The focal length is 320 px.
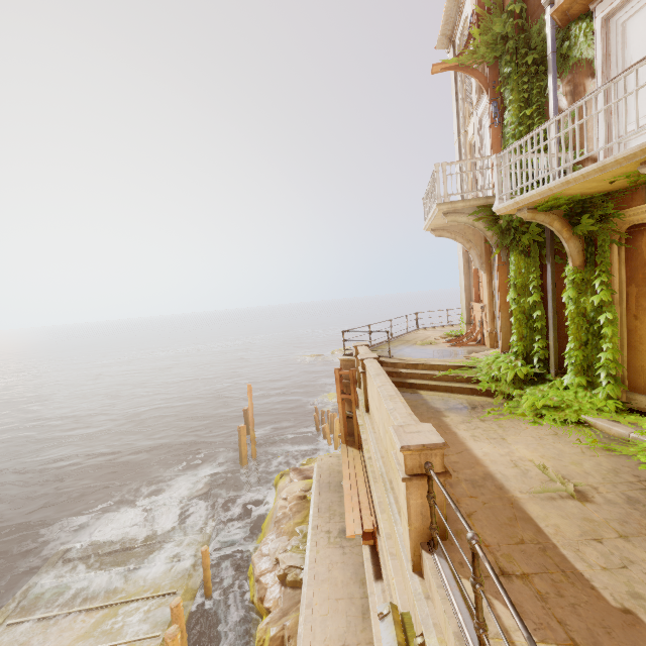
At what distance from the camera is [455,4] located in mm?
12133

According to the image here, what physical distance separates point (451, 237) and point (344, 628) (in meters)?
11.9

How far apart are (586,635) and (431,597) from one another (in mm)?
1314

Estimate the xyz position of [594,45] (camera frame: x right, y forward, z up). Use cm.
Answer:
(552, 658, 564)

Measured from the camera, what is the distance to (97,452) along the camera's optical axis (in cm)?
2739

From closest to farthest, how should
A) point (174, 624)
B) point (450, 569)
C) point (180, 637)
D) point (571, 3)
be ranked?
point (450, 569), point (571, 3), point (180, 637), point (174, 624)

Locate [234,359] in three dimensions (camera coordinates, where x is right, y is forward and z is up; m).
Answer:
(-18.59, 68.00, -7.76)

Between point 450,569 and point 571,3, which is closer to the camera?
point 450,569

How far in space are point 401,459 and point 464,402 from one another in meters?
5.02

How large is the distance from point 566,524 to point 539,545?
22.6 inches

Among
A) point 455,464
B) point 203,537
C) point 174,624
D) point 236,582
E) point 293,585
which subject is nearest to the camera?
point 455,464

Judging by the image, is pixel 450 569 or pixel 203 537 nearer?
pixel 450 569

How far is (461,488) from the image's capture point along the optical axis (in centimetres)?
471

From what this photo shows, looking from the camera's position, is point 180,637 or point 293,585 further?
point 293,585

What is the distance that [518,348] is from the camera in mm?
8672

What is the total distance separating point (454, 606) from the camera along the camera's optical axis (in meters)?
2.94

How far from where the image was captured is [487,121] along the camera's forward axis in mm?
10633

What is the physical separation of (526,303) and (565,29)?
609cm

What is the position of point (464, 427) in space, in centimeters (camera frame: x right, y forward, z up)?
(294, 670, -217)

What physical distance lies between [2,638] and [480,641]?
16646 millimetres

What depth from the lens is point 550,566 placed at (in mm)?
3299

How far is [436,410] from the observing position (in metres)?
7.77

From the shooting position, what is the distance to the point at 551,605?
9.55 ft
